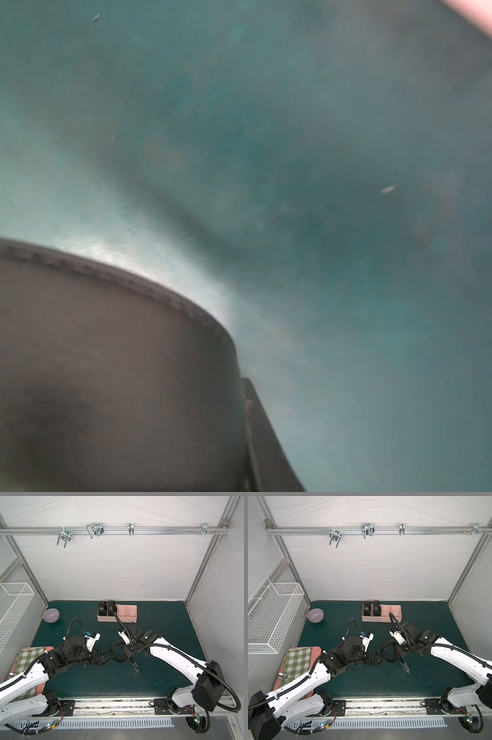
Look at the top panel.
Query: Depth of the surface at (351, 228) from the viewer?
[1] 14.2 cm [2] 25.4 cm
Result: 2
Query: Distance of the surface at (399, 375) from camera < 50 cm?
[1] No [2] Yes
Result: 2
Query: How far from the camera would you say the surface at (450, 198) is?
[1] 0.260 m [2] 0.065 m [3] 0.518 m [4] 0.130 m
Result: 1
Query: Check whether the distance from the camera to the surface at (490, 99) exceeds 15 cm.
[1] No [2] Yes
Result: 2
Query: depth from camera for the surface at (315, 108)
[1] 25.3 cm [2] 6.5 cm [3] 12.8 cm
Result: 1
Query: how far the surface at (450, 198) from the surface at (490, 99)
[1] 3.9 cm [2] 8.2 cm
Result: 2
